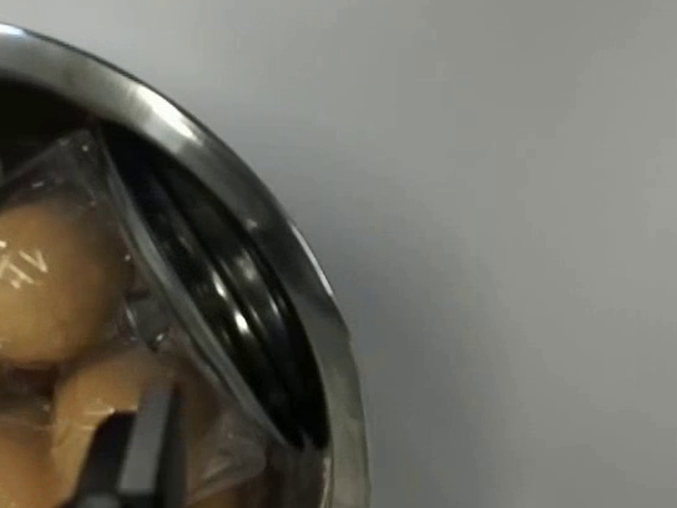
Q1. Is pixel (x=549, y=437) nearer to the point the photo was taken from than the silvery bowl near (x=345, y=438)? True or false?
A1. false

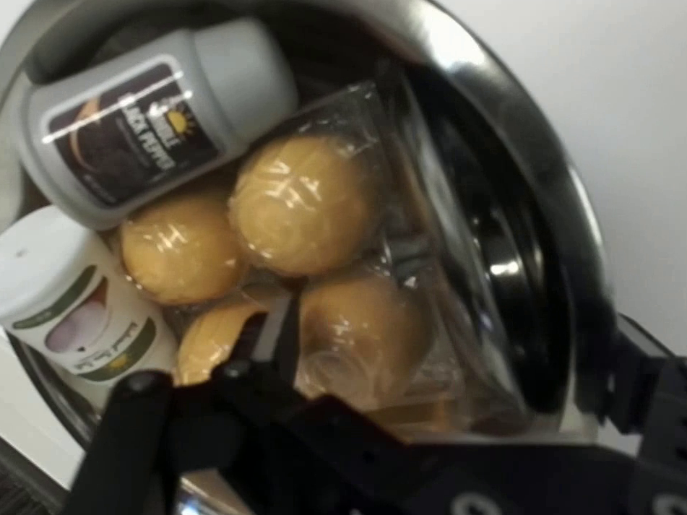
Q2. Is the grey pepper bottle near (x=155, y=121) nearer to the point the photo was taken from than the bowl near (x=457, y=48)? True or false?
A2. false

